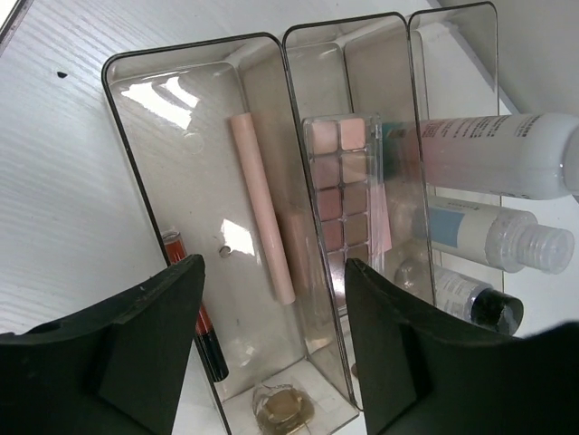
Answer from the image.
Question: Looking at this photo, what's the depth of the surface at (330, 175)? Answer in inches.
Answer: 8.4 in.

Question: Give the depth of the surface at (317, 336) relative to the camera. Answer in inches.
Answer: 9.5 in.

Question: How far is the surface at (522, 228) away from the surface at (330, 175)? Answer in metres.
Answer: 0.118 m.

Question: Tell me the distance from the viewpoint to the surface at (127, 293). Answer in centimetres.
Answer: 10.1 cm.

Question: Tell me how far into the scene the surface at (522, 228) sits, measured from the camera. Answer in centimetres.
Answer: 20.7 cm.

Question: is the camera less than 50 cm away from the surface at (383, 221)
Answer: Yes.

